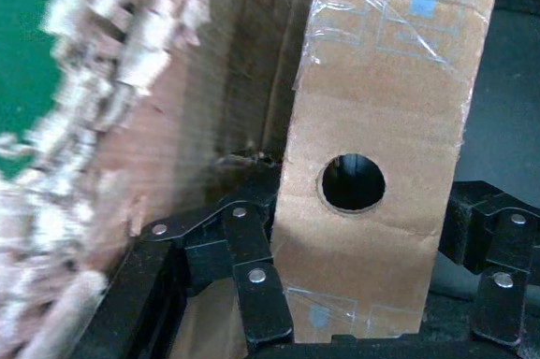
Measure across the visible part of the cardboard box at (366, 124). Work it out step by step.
Actual size: about 5.2 cm
Endpoints: (293, 110), (461, 143)
Size in the image = sqrt((461 - 293)^2 + (143 - 110)^2) = 171 px
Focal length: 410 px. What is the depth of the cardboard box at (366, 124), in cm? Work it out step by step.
Distance = focal length * actual size / size in the image = 410 * 5.2 / 171 = 12.5 cm
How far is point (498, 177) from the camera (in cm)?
30.5
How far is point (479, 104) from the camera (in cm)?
30.5
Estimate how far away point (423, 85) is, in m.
0.122
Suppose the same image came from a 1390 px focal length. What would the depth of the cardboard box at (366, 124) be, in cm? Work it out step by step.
Distance = focal length * actual size / size in the image = 1390 * 5.2 / 171 = 42.3 cm
